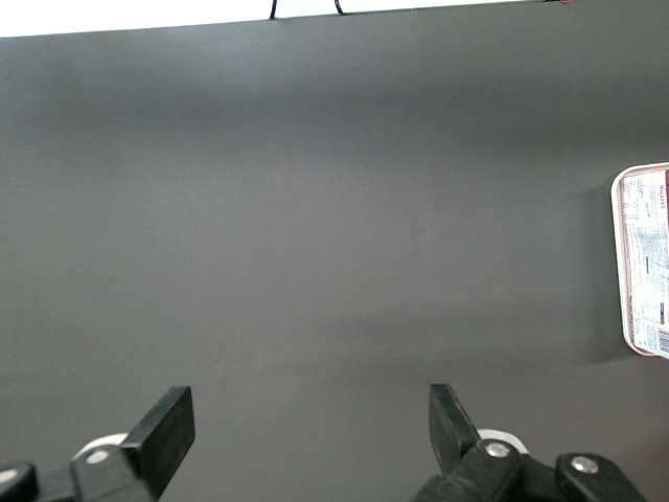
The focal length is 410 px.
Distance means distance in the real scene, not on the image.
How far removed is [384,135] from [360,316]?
25.7cm

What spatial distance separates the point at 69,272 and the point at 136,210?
0.133m

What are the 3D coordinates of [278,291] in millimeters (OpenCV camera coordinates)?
(-84, 50, 579)

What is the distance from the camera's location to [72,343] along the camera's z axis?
1.923 ft

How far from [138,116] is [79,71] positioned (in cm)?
10.3

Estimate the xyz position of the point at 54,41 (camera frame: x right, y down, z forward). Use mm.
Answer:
(-396, -301, 566)

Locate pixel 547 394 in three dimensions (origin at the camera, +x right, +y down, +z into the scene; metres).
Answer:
(0.303, 0.200, 0.583)

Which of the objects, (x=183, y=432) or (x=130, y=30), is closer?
(x=183, y=432)

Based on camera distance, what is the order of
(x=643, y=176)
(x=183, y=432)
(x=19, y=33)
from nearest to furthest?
(x=183, y=432)
(x=643, y=176)
(x=19, y=33)

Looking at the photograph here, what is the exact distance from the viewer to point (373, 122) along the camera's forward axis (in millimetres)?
565

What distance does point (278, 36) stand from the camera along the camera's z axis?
0.564 m

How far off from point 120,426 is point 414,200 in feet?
1.791

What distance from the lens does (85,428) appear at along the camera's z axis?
0.595m

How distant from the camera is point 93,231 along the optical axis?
57.7 cm

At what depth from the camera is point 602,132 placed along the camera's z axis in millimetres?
561

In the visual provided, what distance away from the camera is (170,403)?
0.411 feet

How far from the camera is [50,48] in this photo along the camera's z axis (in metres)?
0.566

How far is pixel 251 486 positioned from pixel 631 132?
748mm

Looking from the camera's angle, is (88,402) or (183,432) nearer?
(183,432)

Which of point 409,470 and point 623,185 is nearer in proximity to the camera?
point 623,185

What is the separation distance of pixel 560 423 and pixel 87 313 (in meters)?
0.706

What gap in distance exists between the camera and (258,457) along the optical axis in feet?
1.963

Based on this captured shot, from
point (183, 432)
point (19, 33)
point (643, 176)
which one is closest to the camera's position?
point (183, 432)
